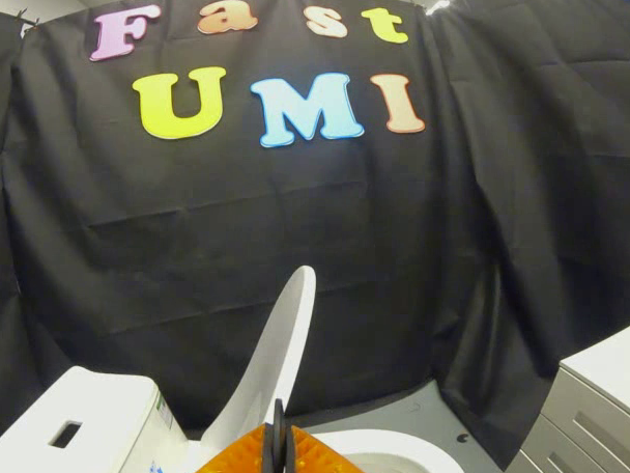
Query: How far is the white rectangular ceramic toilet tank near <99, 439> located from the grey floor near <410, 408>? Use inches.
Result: 45.9 in
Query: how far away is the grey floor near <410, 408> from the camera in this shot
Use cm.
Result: 113.4 cm
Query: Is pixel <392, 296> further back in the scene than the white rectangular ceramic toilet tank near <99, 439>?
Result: yes
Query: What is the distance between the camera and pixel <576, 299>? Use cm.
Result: 80.9 cm
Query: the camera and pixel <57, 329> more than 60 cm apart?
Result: yes
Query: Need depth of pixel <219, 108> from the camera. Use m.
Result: 1.113 m
